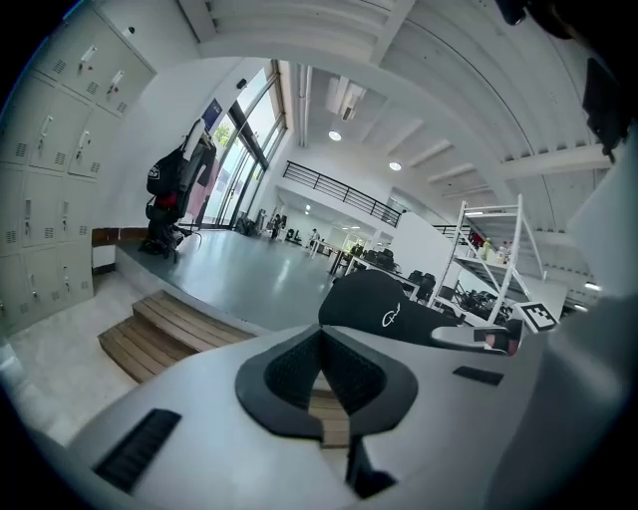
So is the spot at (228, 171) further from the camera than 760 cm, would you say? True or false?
False
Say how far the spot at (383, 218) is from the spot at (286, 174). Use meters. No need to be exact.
5.10 m
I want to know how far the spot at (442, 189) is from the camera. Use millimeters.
6604 mm
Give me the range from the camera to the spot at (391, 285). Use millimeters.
249 mm
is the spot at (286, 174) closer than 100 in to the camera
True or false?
False
